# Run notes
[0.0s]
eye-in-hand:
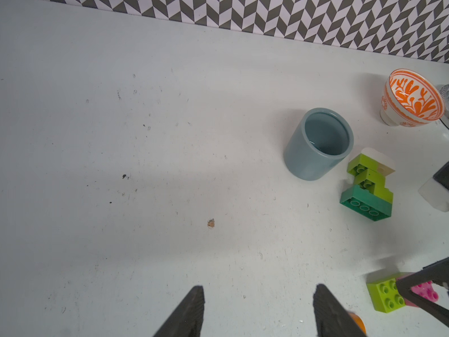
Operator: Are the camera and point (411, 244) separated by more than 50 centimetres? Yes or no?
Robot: no
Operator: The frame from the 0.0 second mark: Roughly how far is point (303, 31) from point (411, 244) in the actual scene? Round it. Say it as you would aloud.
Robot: forty-six centimetres
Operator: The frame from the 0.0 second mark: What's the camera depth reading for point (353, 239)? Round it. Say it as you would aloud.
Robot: twenty-five centimetres
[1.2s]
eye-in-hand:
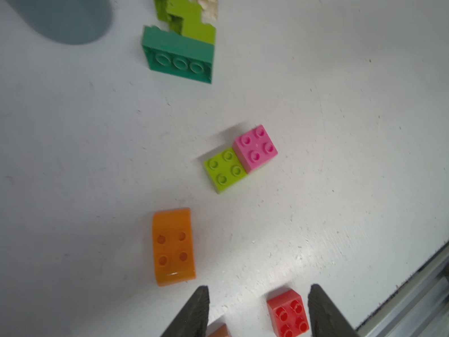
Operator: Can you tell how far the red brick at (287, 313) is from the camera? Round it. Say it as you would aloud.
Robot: seventeen centimetres
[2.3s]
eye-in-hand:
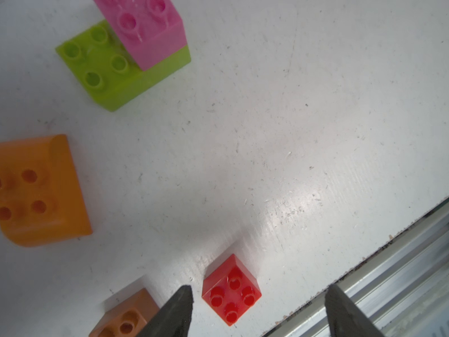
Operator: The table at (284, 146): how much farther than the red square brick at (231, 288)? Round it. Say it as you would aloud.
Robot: two centimetres
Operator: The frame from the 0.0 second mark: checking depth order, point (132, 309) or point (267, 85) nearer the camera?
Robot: point (132, 309)
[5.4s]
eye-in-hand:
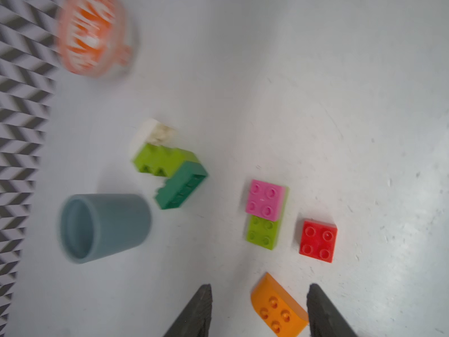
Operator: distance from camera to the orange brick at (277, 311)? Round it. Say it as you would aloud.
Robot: seventeen centimetres
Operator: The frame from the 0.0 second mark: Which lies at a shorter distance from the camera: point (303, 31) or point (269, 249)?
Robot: point (269, 249)
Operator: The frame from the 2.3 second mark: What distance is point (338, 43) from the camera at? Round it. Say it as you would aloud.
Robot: fifteen centimetres
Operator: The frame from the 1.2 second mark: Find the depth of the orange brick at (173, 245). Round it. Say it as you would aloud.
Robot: seventeen centimetres
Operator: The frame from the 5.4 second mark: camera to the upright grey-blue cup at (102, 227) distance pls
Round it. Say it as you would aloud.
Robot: twenty-three centimetres
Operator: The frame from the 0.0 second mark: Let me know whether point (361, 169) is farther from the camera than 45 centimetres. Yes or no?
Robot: no
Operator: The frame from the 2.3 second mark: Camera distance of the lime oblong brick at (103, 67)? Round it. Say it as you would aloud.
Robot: thirteen centimetres
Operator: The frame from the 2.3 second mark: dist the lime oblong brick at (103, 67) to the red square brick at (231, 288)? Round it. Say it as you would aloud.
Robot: fifteen centimetres
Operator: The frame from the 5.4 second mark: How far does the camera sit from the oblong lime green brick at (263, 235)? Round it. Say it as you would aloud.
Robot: nineteen centimetres
